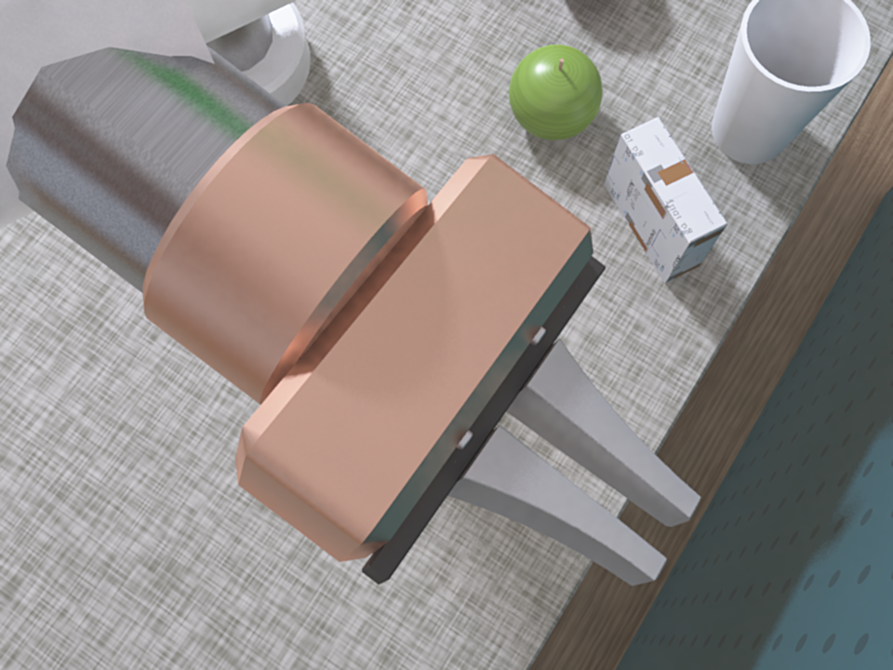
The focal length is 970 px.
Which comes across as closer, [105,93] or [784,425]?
[105,93]

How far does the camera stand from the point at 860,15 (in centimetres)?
58.4

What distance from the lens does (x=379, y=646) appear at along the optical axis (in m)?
0.586

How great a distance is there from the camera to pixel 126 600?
1.951 ft

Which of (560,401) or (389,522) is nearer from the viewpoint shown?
(389,522)

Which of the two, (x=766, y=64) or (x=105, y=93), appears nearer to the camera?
(x=105, y=93)

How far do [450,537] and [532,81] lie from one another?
301mm

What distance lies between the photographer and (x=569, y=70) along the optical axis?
63.7 centimetres

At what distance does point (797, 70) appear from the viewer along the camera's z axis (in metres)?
0.651

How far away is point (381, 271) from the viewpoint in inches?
9.33

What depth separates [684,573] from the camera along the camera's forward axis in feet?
3.806

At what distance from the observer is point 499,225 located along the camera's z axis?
0.246m

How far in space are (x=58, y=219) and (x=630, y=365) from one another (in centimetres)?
45.7

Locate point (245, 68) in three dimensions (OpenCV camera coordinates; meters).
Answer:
(-0.138, -0.182, 0.662)

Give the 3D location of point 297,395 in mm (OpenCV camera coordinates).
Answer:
(-34, 14, 218)

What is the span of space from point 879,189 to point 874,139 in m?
0.082

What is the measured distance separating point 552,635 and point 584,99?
799 mm
